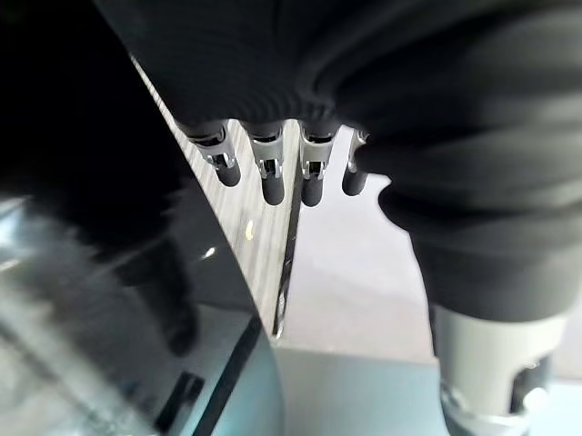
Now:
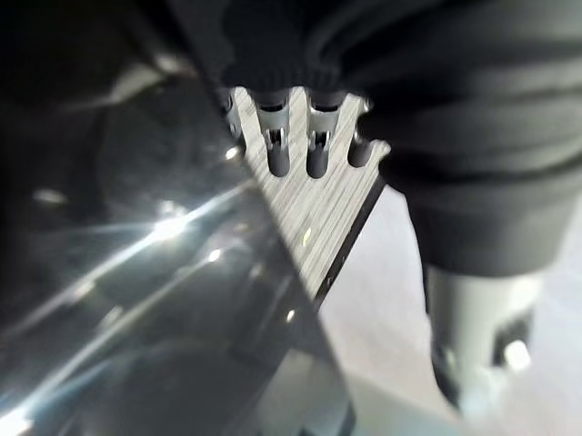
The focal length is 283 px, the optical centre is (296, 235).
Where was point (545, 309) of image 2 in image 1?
hidden
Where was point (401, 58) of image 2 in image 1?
on the gripper
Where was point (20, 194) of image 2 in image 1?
out of view
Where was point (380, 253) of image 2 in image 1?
[324, 220]
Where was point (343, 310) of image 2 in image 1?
[307, 286]
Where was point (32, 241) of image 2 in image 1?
out of view
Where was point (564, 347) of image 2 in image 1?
hidden
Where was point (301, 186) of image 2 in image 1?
hidden
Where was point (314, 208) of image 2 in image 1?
[247, 199]
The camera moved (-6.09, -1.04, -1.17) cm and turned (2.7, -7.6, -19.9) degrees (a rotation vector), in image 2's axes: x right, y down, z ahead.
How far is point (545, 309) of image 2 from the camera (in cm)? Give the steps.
Same point in image 1: hidden, so can't triangulate
Estimated depth ≈ 62.9 cm
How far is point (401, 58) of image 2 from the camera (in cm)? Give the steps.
Same point in image 1: it moves with the camera, so can't triangulate
Estimated depth ≈ 4.4 cm
